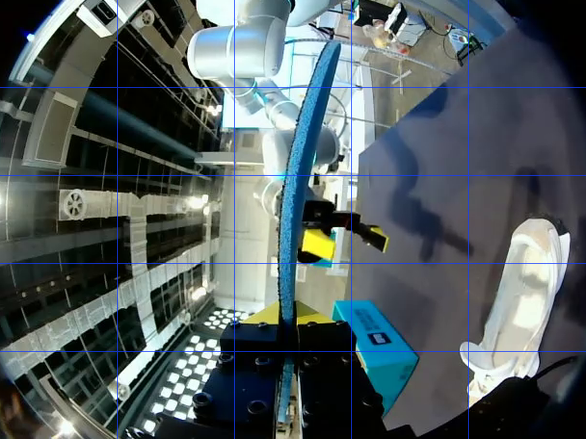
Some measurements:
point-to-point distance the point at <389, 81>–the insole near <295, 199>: 281 cm
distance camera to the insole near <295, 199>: 7 cm
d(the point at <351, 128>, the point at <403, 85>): 148 cm
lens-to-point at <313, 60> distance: 247 cm
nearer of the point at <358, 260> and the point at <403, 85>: the point at <358, 260>
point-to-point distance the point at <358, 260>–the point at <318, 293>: 448 cm
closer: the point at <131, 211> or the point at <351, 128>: the point at <351, 128>
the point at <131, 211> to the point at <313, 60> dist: 504 cm
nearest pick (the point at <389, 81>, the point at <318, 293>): the point at <389, 81>
